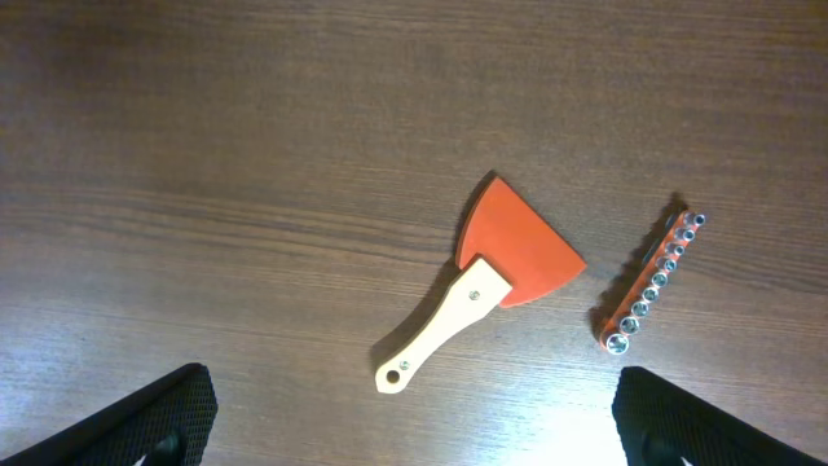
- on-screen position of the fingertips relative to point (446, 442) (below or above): above
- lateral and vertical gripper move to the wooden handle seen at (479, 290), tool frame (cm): 5.0 to the right, then 9.9 down
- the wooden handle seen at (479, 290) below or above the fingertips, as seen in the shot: above
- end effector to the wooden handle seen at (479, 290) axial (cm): 19.5
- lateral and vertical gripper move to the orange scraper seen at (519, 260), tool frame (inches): 3.2 to the right, then 3.2 down
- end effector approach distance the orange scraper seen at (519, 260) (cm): 20.9
